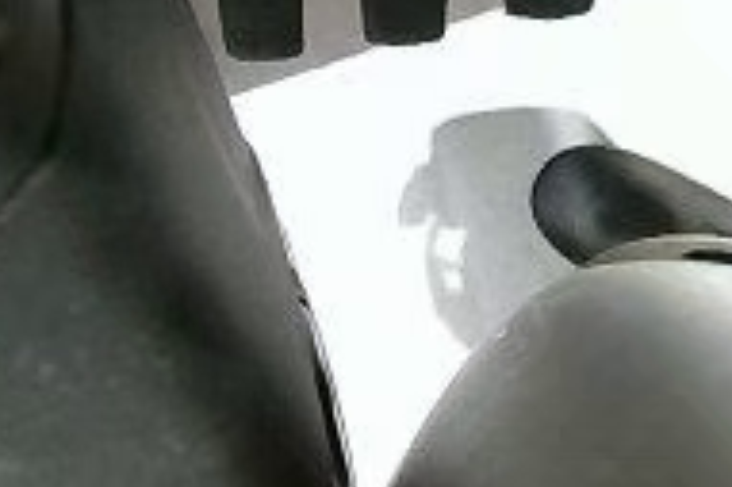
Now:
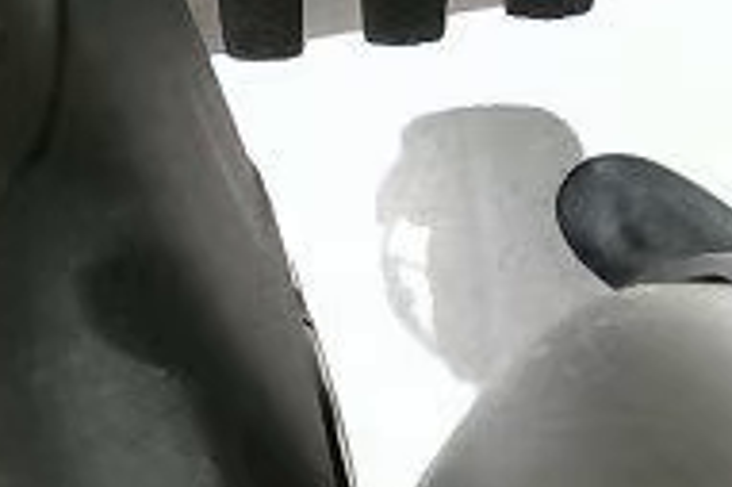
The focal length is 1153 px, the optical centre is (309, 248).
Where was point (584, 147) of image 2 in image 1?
[567, 141]
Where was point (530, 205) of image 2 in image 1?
[519, 202]
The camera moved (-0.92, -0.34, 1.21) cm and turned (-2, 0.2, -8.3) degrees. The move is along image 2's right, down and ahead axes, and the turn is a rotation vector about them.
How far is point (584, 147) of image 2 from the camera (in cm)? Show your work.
Match in image 1: (567, 141)
Lens distortion: small
Corrected for the turn = (567, 141) rotated by (2, -0.2, 8.3) degrees = (579, 139)
Disparity in y = 139 - 147 = -8 px, too small to triangulate
Depth by eye ≈ 63.0 cm
